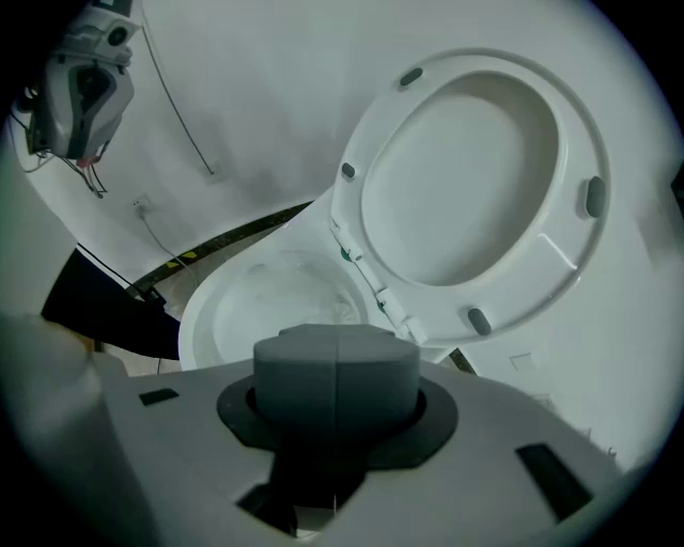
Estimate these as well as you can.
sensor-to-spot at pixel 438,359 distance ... 22 centimeters
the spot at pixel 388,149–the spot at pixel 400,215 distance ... 11 centimeters
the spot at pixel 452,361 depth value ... 67 centimeters
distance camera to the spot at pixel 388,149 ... 22 centimeters
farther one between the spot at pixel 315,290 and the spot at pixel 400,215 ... the spot at pixel 315,290
